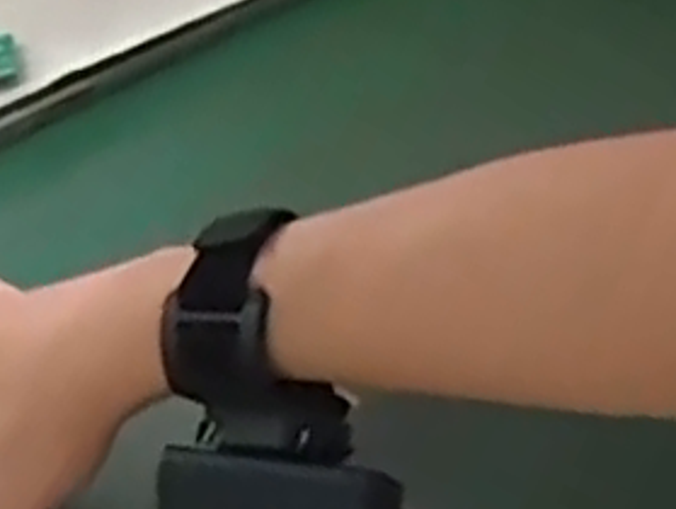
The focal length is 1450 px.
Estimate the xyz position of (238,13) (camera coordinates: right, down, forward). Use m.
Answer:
(-0.053, -0.130, 0.785)

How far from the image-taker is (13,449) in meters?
0.47

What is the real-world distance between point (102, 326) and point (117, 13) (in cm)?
37.0

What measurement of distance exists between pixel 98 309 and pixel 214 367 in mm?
47

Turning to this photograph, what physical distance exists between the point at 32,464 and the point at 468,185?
17.6 cm

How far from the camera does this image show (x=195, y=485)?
17.43 inches

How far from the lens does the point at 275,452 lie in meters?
0.43

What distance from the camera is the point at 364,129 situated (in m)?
0.93

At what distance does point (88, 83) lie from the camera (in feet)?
2.41

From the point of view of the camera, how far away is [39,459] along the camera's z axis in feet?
1.53

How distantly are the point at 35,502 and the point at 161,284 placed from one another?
0.09 meters

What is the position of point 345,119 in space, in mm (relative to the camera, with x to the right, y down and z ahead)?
(5, -85, 915)

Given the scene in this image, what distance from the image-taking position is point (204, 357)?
42.5 centimetres

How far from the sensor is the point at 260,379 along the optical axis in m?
0.42

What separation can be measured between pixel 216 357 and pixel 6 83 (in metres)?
0.36

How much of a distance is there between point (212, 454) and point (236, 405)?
1.8 centimetres

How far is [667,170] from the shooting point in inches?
14.33

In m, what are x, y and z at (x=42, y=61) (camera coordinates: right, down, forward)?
(-0.152, -0.099, 0.757)
